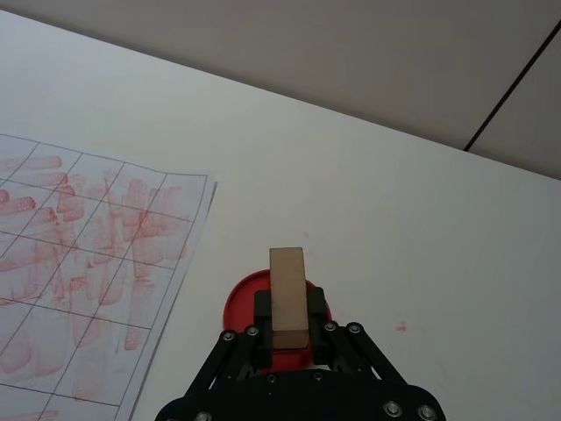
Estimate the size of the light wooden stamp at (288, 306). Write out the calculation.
True size ≈ 5.0 cm
Edges: (286, 247), (291, 349)
Apparent size = √((291 - 286)² + (349 - 247)²) = 102 px
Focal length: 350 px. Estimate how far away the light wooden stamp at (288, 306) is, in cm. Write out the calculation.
Depth = focal length · true size / apparent size = 350 · 5.0 / 102 = 17.2 cm
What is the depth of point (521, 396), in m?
0.204
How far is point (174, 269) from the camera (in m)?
0.220
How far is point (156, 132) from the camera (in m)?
0.288
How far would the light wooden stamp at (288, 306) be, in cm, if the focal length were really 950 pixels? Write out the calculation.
Depth = focal length · true size / apparent size = 950 · 5.0 / 102 = 46.6 cm
